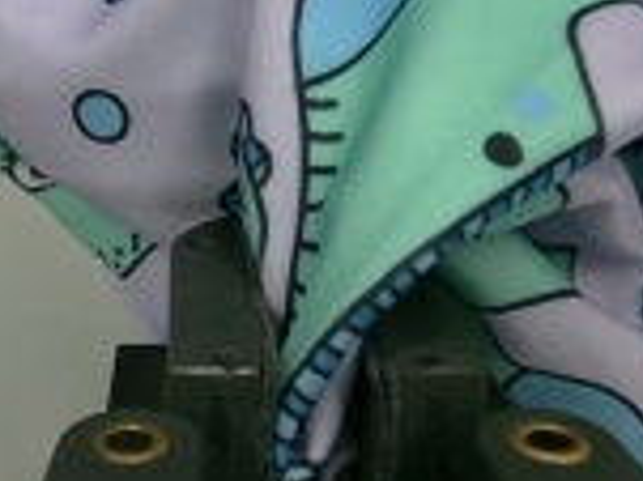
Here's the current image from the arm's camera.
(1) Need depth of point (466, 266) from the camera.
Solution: approx. 9 centimeters
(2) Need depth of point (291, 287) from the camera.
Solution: approx. 8 centimeters
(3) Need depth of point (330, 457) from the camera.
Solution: approx. 8 centimeters
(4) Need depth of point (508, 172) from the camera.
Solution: approx. 8 centimeters
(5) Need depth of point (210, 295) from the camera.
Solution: approx. 8 centimeters
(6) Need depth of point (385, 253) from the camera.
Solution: approx. 8 centimeters
